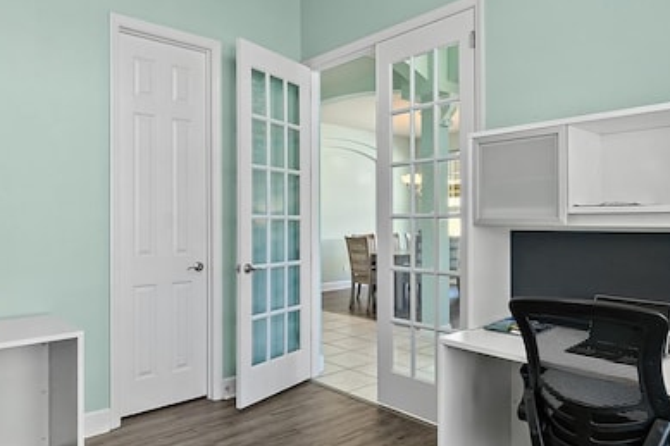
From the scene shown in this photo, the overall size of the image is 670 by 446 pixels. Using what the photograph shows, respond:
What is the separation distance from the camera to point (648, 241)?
82.3 inches

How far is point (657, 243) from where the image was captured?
2.07 meters

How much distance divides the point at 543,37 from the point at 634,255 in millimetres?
1164

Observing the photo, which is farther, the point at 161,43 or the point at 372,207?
the point at 372,207

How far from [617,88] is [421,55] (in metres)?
1.24

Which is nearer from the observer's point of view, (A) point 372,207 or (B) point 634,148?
(B) point 634,148

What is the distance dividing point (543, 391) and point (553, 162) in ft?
3.12

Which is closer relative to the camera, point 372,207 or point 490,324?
point 490,324

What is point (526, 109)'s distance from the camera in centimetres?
259

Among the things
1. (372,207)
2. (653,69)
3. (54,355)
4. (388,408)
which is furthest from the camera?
(372,207)

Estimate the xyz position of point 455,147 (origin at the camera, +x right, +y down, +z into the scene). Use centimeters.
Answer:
(71, -44, 295)

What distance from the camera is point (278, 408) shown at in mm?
3369

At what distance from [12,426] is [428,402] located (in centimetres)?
225

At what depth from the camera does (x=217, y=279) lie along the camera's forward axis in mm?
3571

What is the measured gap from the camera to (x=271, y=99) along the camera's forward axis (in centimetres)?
371

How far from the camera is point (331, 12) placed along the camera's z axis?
3817 mm

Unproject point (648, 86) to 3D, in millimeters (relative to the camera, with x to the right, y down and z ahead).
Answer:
(1355, -585, 2144)

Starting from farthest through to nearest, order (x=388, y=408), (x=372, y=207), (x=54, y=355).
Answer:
1. (x=372, y=207)
2. (x=388, y=408)
3. (x=54, y=355)

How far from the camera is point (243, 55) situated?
11.2 feet

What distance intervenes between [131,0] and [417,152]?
1.99 metres

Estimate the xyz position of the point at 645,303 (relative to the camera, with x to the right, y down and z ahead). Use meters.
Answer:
(1.21, 0.32, 1.91)

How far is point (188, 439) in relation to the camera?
2.91 metres

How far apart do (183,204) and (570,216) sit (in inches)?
96.7
